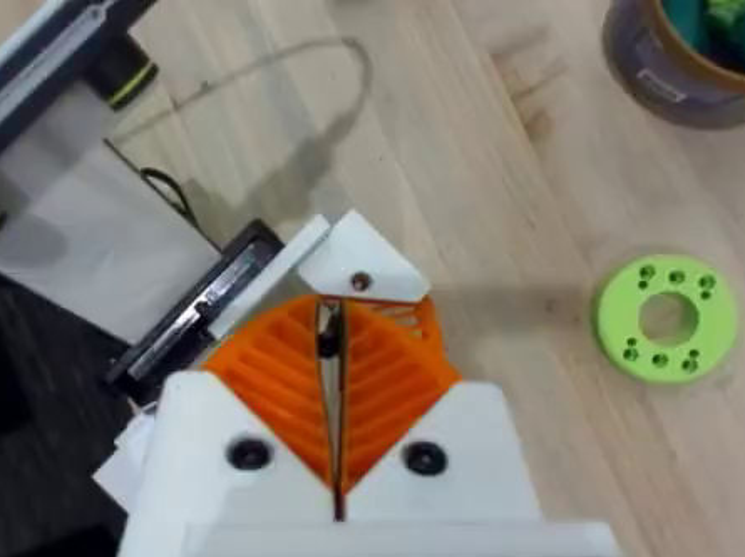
Not the length, the width: how wide is the lime-green disc at (667, 318)? Use centimeters.
Answer: Side to side, the width of the lime-green disc at (667, 318) is about 8.9 centimetres.
Let me know the depth of the yellow-orange bucket at (717, 76). Use centimeters.
Answer: The estimated depth of the yellow-orange bucket at (717, 76) from the camera is 33.7 centimetres.
